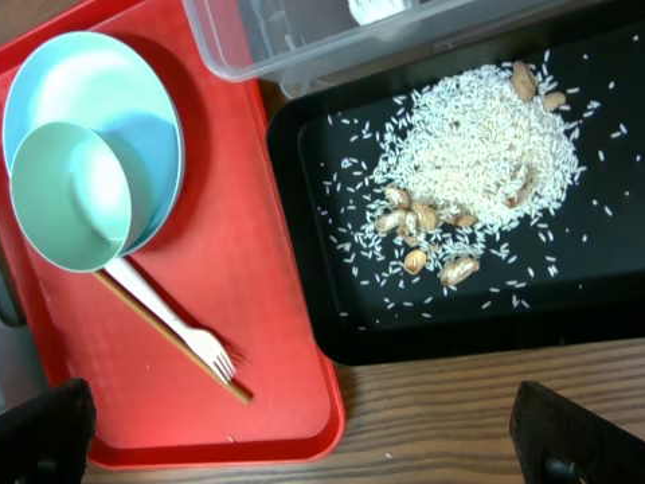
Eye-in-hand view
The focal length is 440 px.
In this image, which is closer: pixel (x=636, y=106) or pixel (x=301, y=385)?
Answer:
pixel (x=636, y=106)
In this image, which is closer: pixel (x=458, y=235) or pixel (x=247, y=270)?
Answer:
pixel (x=458, y=235)
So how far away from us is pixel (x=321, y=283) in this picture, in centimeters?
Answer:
~33.2 cm
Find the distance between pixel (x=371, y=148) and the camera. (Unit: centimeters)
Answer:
~31.3 cm
